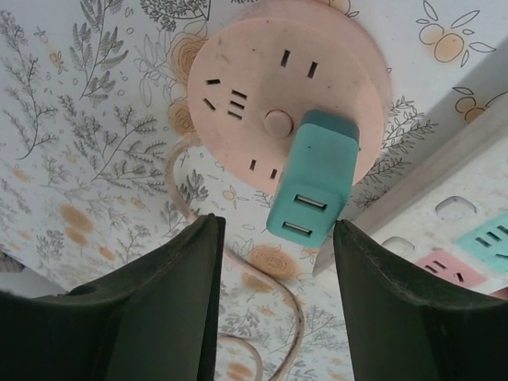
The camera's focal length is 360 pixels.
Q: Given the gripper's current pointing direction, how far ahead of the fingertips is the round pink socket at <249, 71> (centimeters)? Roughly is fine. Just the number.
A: 6
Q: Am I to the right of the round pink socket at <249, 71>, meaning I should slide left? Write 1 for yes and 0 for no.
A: 1
